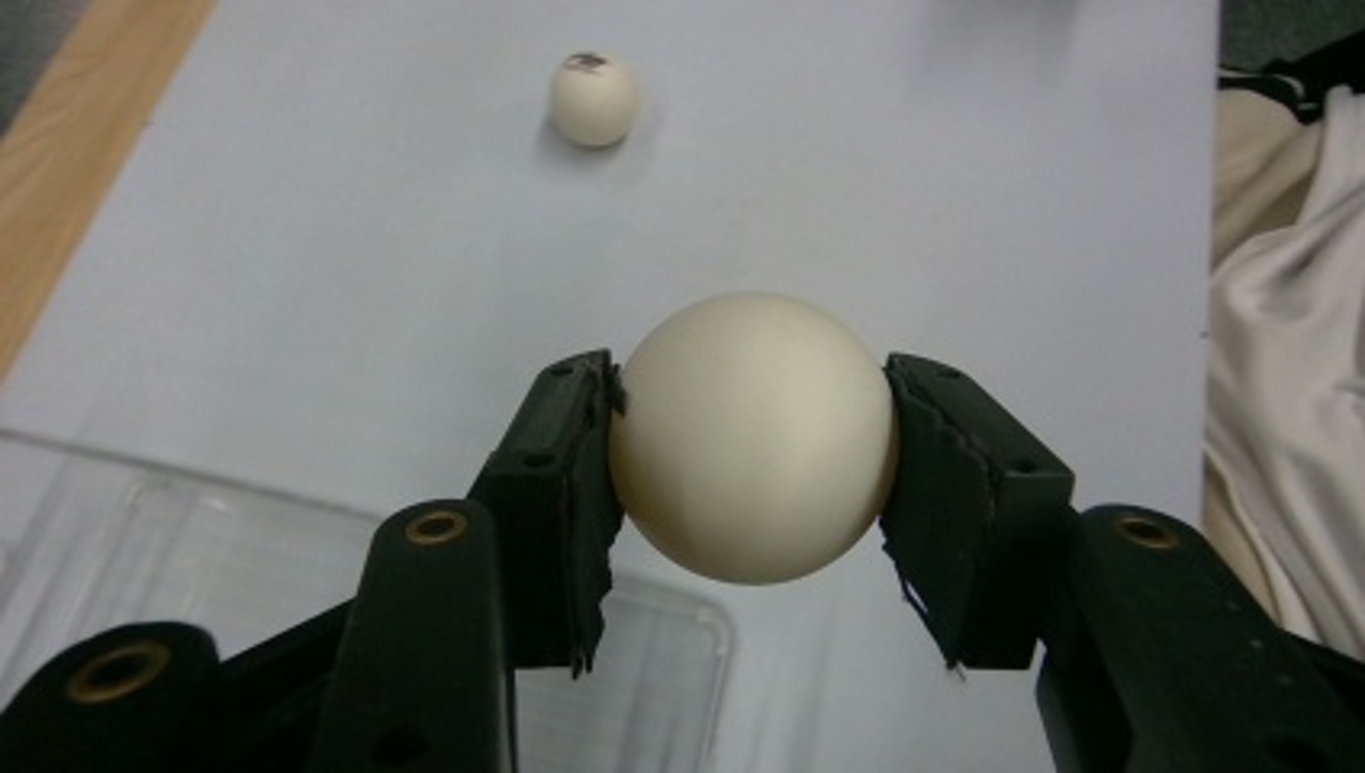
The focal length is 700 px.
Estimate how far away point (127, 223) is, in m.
0.323
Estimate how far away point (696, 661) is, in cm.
25.6
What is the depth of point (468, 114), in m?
0.336
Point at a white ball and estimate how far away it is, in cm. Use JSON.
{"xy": [593, 91], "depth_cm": 29.6}
